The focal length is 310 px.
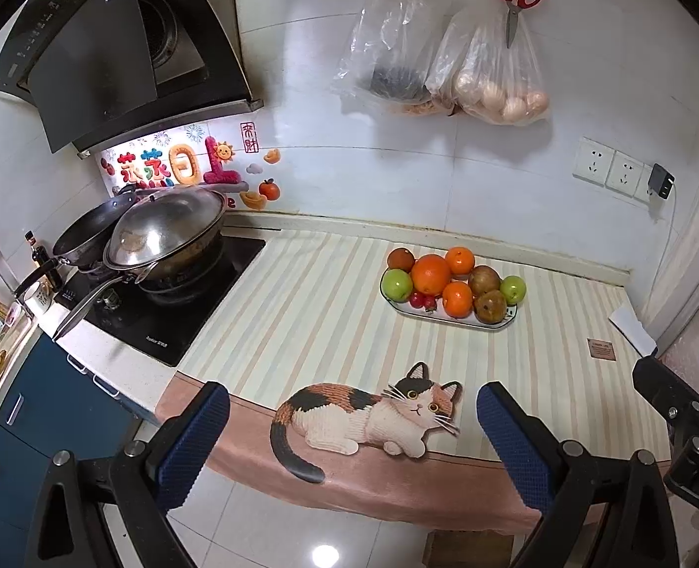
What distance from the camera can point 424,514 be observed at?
1.094 feet

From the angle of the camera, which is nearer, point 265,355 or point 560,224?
point 265,355

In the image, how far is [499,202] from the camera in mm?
602

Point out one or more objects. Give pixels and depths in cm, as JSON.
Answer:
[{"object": "lidded wok", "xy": [167, 235], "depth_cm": 51.6}, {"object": "white oval plate", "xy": [448, 319], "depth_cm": 54.7}]

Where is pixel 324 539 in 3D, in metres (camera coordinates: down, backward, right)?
(0.931, -0.818, -0.094)

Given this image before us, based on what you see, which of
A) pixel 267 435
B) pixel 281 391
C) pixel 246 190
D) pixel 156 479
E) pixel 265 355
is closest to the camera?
pixel 156 479

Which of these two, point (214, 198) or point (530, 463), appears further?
point (214, 198)

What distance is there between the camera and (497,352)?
0.495 m

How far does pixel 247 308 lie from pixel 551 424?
61.7cm

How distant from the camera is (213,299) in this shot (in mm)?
628

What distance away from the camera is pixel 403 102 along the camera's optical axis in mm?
440

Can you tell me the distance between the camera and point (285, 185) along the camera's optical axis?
2.409 feet

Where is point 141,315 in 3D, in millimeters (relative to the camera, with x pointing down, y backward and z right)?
(70, -601, -498)

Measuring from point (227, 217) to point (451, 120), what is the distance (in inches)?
26.05

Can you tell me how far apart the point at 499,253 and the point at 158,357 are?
0.800 m

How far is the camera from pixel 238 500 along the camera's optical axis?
0.925 metres

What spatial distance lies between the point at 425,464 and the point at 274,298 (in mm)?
433

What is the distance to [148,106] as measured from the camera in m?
0.539
